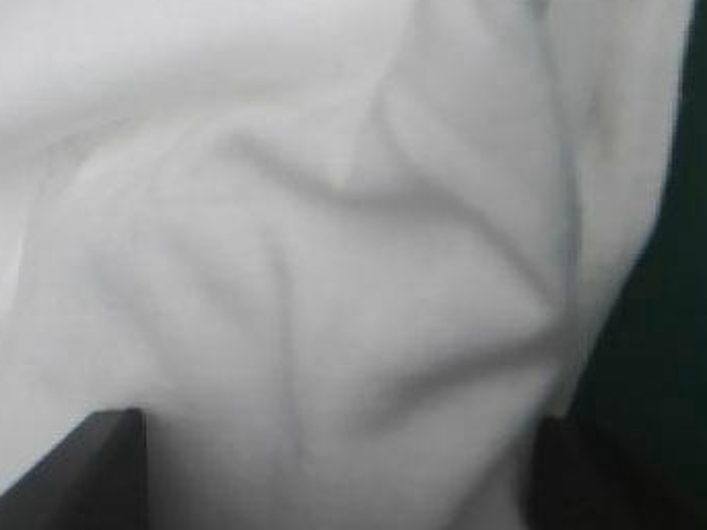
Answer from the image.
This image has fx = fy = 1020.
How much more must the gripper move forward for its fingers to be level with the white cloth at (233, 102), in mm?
approx. 18 millimetres
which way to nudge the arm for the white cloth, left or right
left
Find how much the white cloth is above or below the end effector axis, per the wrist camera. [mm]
up by 43 millimetres
